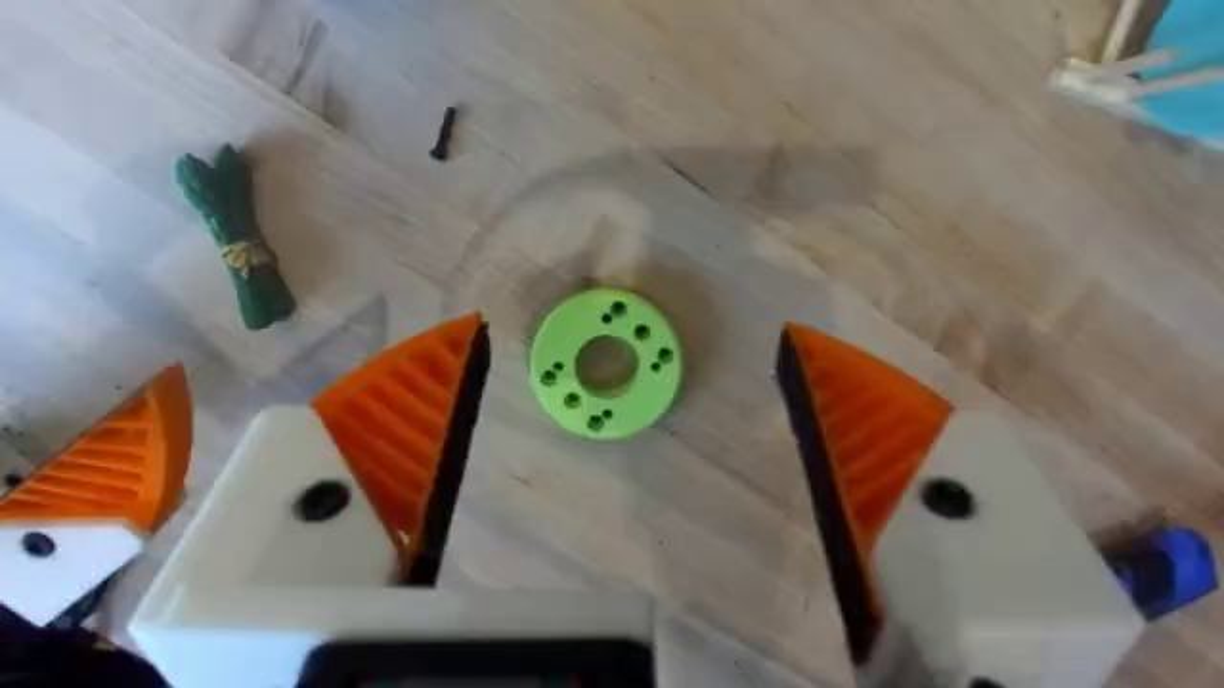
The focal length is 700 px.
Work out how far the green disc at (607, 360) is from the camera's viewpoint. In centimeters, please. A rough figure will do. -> ~42 cm.
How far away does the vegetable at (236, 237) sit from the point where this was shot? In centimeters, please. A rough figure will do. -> ~39 cm.
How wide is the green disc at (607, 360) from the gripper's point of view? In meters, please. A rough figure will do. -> ~0.09 m.
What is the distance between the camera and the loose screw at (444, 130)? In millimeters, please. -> ~397 mm.
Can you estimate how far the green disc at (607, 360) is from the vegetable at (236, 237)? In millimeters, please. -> ~218 mm.
